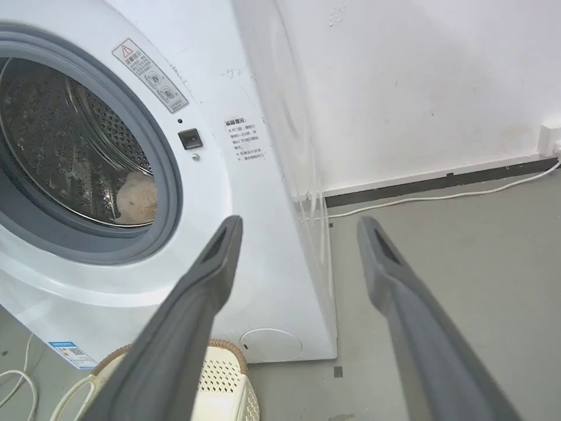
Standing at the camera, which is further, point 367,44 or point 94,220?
point 367,44

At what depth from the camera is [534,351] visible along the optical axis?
463mm

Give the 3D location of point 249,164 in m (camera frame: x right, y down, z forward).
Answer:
(-0.035, -0.052, 0.317)

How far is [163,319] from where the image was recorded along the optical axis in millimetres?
71

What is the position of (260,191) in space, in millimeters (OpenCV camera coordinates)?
(-23, -22, 336)

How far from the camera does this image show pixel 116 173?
0.648 m

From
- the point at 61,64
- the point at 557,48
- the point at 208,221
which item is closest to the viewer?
the point at 61,64

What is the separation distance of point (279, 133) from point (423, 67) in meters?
0.589

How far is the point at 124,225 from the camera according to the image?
0.536 metres

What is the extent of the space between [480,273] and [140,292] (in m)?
0.694

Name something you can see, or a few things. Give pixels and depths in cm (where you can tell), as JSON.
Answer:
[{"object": "white cable", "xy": [446, 195]}, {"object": "plush laundry", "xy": [137, 197], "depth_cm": 58.7}]

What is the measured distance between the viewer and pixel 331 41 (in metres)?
0.699

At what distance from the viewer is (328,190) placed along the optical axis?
3.089 feet

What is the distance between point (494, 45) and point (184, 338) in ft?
3.005

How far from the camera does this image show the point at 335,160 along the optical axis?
0.878m

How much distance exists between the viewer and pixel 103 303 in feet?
1.656

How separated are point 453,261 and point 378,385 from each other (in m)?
0.344

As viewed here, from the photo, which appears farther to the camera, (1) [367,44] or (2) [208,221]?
(1) [367,44]
